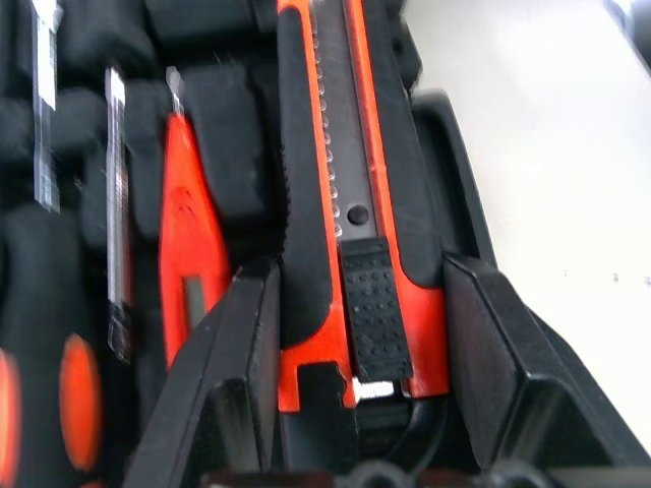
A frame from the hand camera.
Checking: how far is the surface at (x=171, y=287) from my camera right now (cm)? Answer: About 10.0 cm
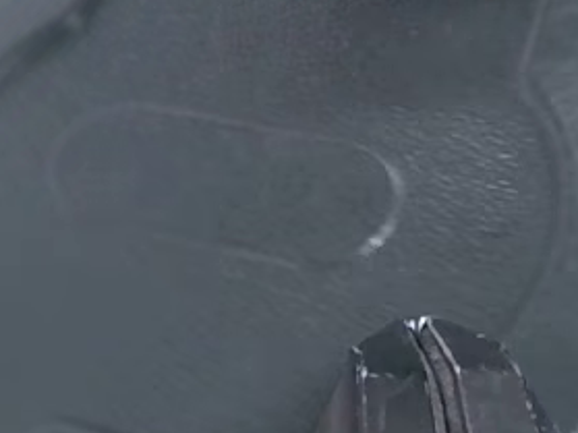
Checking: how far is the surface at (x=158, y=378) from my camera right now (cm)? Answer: About 11.0 cm
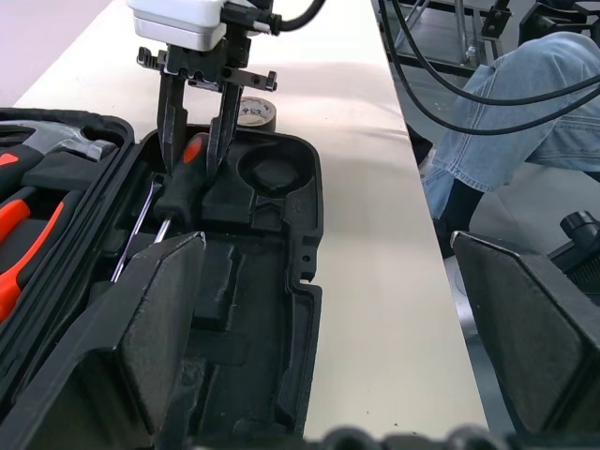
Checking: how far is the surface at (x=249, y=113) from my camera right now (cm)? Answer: About 34.2 cm
